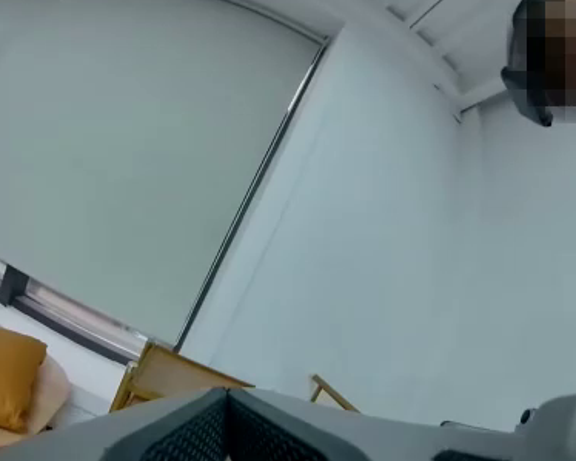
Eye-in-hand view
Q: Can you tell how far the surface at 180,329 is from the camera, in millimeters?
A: 831 mm.
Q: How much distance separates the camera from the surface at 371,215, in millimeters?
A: 1047 mm.
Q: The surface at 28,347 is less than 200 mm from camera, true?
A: Nope.
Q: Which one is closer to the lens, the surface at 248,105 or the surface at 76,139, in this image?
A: The surface at 76,139.
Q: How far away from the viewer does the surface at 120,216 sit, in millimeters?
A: 783 mm.
